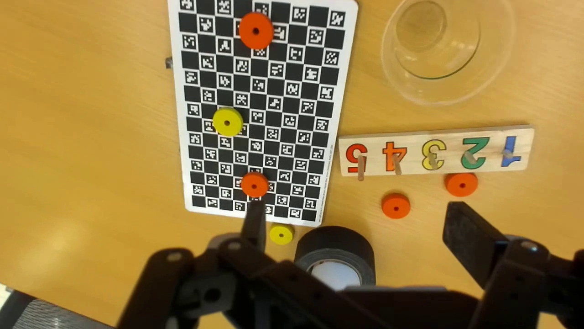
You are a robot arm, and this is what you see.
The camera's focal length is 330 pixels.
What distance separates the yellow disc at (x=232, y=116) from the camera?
16 in

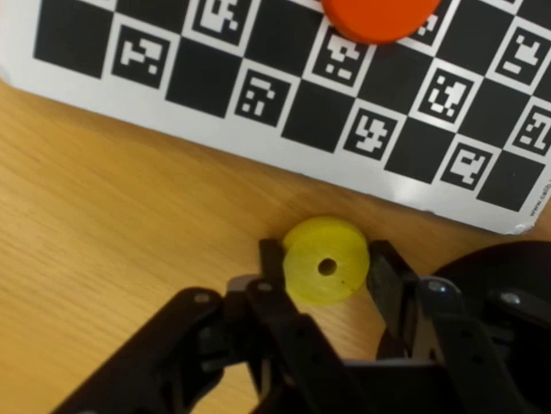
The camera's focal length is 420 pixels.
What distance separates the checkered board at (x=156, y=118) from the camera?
5 in

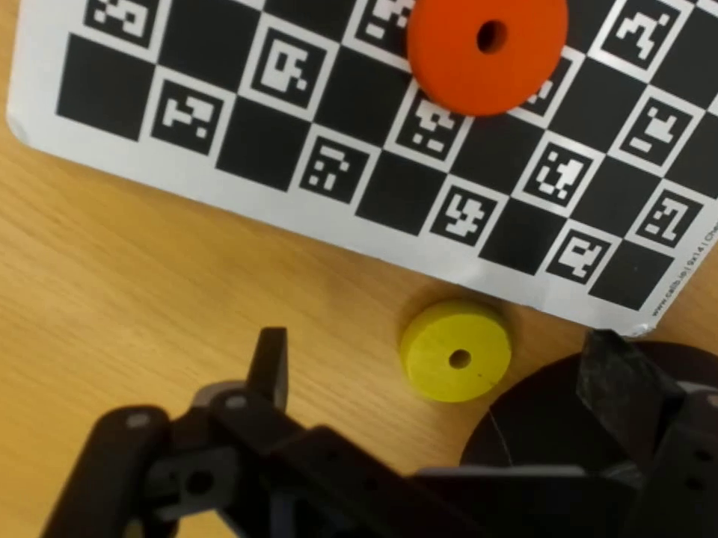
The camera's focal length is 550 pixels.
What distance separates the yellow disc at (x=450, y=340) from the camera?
7 in

